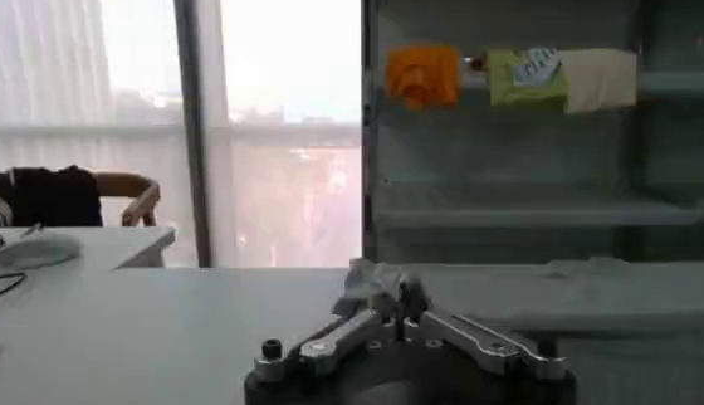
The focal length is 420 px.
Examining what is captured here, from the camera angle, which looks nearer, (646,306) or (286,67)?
(646,306)

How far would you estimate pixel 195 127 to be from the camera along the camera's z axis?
1712 mm

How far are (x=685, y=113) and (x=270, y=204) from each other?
1.48 meters

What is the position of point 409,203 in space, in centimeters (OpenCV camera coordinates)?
(17.0, 0.2, 122.2)

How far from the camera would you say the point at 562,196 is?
1.26 meters

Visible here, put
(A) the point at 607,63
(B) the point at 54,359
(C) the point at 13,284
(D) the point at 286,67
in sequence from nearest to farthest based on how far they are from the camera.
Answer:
(B) the point at 54,359, (C) the point at 13,284, (A) the point at 607,63, (D) the point at 286,67

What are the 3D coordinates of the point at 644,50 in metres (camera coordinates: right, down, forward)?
(0.985, -0.510, 1.340)

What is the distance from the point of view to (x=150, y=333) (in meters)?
0.42

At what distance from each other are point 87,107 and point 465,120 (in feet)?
5.01

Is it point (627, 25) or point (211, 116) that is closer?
point (627, 25)

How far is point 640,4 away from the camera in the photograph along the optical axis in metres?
1.33

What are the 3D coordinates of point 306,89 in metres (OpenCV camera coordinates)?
(-0.180, -0.445, 1.650)

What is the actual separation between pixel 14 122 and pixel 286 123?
1146mm

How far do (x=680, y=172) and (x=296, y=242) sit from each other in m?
1.39

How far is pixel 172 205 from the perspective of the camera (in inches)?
71.53

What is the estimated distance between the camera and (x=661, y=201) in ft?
3.96

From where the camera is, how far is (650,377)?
1.086 ft

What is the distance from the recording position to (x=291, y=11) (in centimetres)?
159.7

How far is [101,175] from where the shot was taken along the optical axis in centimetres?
165.1

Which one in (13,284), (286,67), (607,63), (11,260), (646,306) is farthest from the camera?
(286,67)

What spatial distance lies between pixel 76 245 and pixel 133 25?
1.35m

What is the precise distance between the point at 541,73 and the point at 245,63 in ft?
3.67

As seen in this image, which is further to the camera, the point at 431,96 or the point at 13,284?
the point at 431,96
